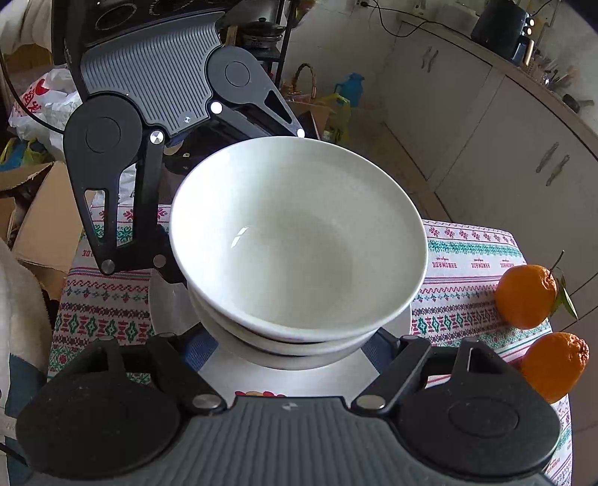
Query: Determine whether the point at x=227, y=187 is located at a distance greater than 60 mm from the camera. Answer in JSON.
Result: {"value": true}
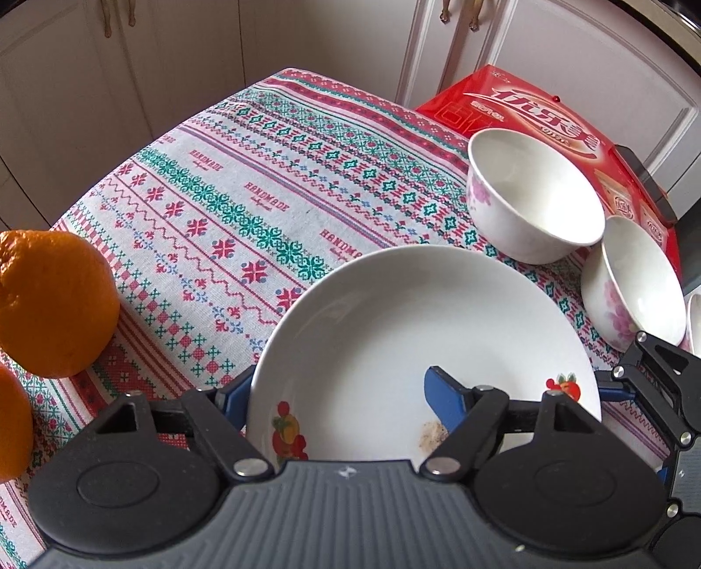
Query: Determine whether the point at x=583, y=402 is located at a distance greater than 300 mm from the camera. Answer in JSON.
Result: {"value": false}
